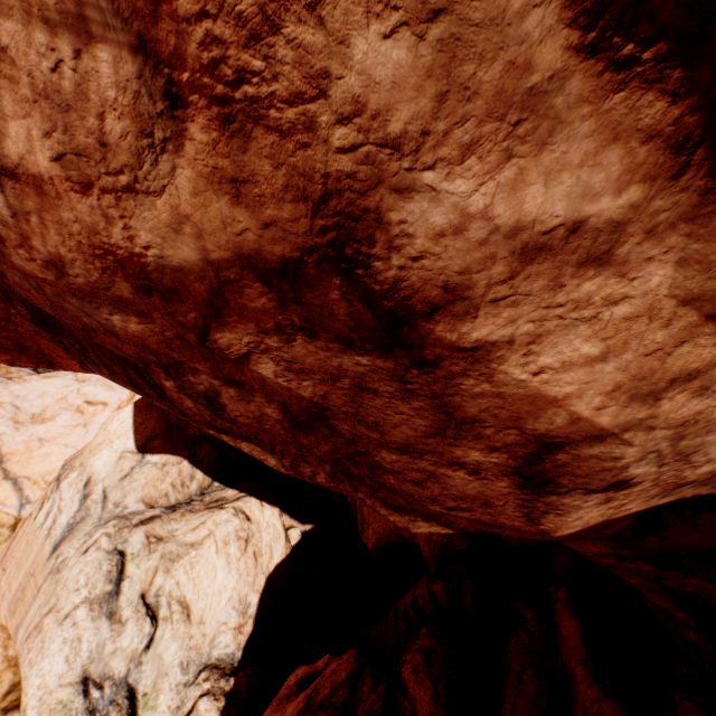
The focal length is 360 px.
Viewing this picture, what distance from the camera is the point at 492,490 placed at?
272cm

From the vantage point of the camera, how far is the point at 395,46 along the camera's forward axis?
3.48 feet

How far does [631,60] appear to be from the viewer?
105cm

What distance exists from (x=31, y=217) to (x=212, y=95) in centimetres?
126

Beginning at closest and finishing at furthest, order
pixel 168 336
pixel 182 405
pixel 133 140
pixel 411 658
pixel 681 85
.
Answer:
pixel 681 85 → pixel 133 140 → pixel 168 336 → pixel 182 405 → pixel 411 658

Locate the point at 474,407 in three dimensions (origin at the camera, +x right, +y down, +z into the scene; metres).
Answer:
(0.66, 0.28, 2.04)

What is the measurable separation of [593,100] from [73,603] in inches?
461

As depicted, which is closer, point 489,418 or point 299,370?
point 489,418

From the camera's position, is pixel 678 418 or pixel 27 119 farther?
pixel 678 418

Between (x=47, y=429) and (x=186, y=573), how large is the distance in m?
8.74

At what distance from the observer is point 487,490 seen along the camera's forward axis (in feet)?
8.98

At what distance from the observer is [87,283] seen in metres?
2.02

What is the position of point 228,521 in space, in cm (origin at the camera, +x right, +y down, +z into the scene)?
(-370, 469, 1025)

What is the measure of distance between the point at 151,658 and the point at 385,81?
11.8 metres

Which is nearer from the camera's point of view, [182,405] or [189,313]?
[189,313]

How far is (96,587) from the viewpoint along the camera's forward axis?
27.0 ft

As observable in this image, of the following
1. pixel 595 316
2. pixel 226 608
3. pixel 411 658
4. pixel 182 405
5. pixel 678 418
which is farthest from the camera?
pixel 226 608

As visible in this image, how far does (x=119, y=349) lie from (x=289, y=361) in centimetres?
157

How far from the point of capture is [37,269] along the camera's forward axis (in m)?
2.07

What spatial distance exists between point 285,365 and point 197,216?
1.03 m

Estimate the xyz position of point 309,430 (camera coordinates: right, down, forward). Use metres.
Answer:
(-0.41, 0.61, 3.04)

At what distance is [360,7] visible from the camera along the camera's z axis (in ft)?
3.35

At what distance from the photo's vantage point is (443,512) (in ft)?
11.4
